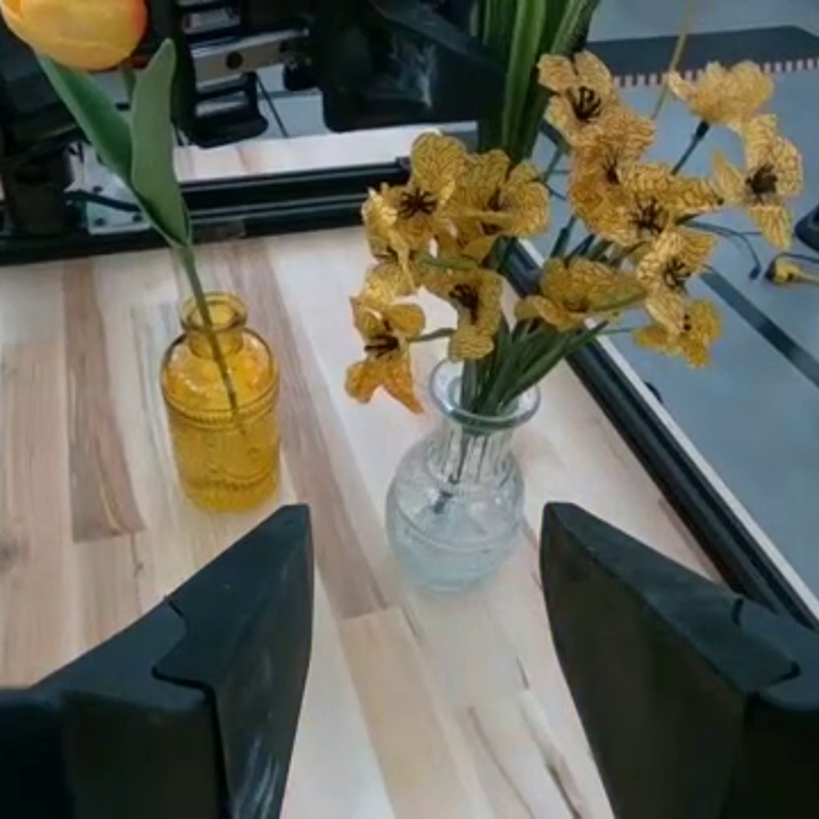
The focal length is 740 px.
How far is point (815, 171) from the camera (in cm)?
288.0
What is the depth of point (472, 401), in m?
0.326
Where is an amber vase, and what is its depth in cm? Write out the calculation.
Position in the image: (224, 442)
Opposite edges: (167, 403), (276, 399)
Span in the image = √((276 − 167)² + (403 − 399)²) = 109 px
Real span ≈ 5.9 cm
Depth = focal length × real span / span in the image = 740 × 5.9 / 109 = 40.1 cm
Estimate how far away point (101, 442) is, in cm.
48.0
